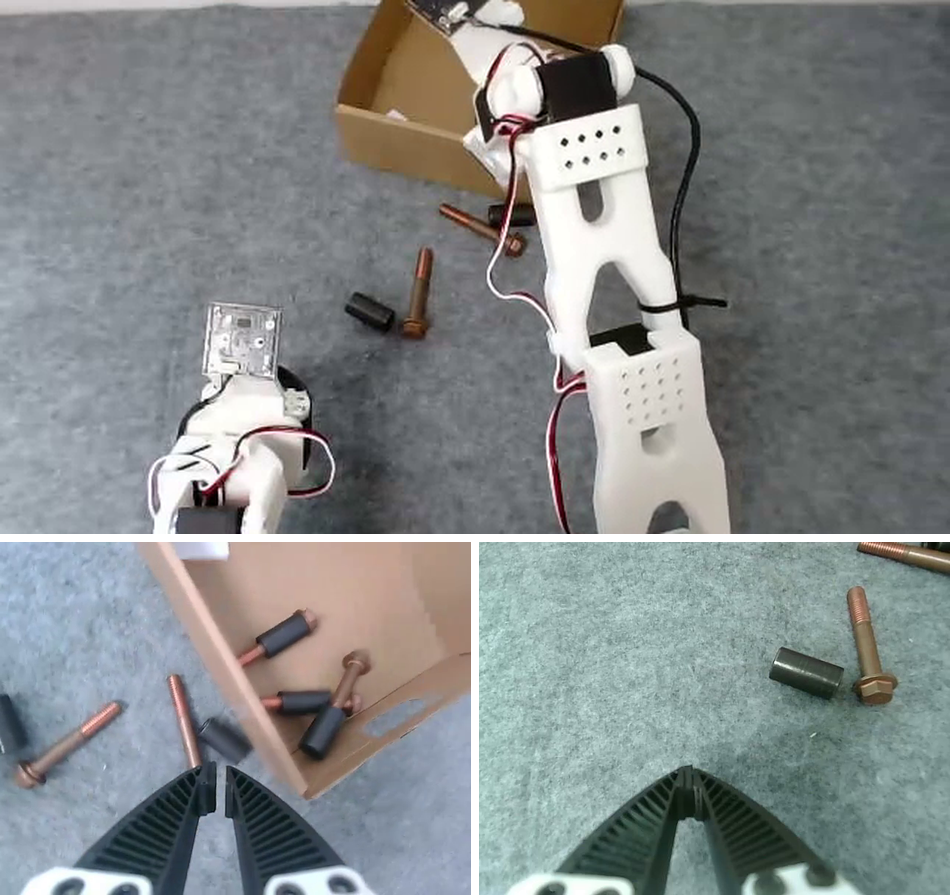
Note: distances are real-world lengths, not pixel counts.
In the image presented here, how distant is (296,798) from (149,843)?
176 mm

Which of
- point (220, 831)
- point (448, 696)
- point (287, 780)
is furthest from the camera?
point (220, 831)

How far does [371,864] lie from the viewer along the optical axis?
0.265 m

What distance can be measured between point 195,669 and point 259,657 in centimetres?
4.5

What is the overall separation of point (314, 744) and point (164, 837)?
0.142 meters

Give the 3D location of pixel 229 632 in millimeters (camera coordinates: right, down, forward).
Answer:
(-9, -60, 233)

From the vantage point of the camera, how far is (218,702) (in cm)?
23.4

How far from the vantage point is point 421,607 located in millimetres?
268

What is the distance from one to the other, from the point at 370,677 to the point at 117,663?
186mm

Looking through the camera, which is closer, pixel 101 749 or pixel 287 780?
pixel 287 780

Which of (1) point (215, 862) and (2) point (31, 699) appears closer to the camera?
(2) point (31, 699)

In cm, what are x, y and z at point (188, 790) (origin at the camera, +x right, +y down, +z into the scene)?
(-1.9, 2.5, 11.5)

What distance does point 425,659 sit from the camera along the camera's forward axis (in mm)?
269

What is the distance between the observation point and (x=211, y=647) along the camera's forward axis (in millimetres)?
178

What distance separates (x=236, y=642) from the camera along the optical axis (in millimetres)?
234

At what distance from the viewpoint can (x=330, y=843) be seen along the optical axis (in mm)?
258

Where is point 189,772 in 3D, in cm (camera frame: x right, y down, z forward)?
(-2.0, 2.0, 12.1)

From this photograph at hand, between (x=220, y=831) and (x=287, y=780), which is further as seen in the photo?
(x=220, y=831)

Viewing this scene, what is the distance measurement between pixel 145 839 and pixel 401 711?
23.8cm

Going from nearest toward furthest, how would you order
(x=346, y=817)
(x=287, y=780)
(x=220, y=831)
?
(x=287, y=780) < (x=220, y=831) < (x=346, y=817)

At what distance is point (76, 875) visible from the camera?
7.2 centimetres

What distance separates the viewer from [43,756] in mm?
202

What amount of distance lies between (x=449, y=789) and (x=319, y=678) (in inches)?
5.84
